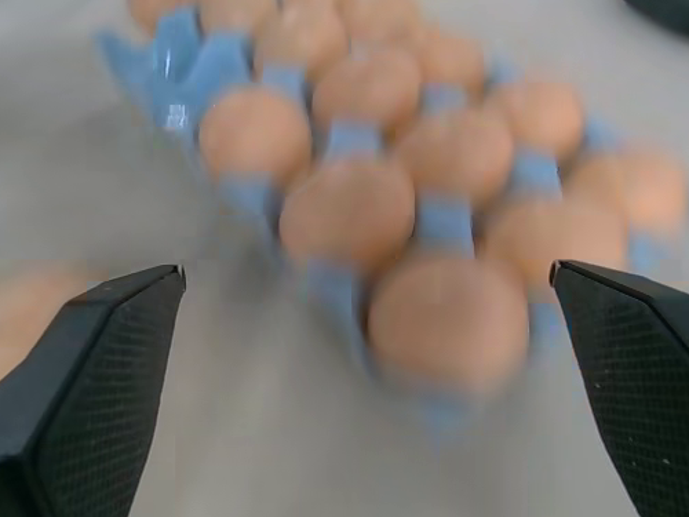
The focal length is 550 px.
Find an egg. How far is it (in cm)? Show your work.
Location: (448, 319)
Edge pixels: (368, 314), (527, 332)
Apparent span = sqrt((527 - 368)^2 + (332 - 314)^2) = 160 px
Actual span: about 4.4 cm
Distance = focal length * actual span / apparent span = 550 * 4.4 / 160 = 15.1 cm
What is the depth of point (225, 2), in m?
0.26
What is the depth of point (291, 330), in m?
0.18
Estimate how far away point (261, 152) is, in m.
0.19
